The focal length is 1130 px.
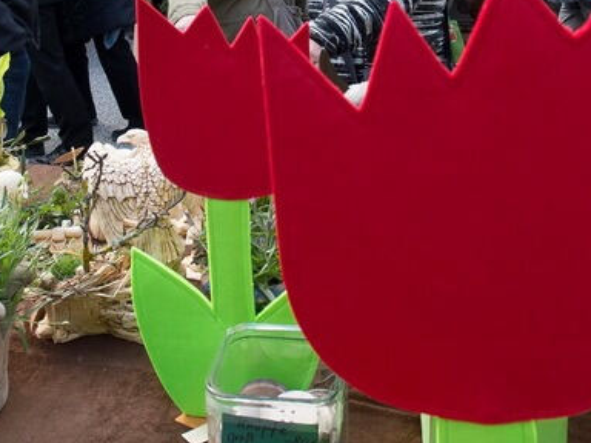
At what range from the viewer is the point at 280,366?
6.09ft

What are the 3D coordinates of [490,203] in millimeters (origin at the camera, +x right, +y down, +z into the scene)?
(180, -17, 1069)

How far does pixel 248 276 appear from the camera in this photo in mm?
2021

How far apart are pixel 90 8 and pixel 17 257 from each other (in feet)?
10.6

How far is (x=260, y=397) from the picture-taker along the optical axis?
170cm

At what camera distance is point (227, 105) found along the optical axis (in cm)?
190

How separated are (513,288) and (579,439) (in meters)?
0.92

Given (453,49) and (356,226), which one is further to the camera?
(453,49)

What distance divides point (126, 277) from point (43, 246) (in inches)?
7.3

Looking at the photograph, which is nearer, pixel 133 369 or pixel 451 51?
pixel 133 369

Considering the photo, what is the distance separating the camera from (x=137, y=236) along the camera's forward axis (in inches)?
93.0

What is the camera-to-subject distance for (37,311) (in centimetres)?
231

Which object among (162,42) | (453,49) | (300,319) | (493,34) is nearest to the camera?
(493,34)

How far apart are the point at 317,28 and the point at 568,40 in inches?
72.6

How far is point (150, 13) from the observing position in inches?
75.9

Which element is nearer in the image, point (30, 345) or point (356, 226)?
point (356, 226)

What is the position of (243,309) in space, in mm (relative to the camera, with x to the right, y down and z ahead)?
(-93, 157, 2028)

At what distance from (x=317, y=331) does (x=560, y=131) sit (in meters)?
0.33

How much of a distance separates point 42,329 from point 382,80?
4.82 feet

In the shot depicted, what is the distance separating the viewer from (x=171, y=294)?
2.03m

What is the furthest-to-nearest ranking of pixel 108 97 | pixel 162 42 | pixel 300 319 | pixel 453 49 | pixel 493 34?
pixel 108 97
pixel 453 49
pixel 162 42
pixel 300 319
pixel 493 34

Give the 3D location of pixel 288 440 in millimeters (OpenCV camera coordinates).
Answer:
(-12, 319, 1674)

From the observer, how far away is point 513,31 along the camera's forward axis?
40.2 inches
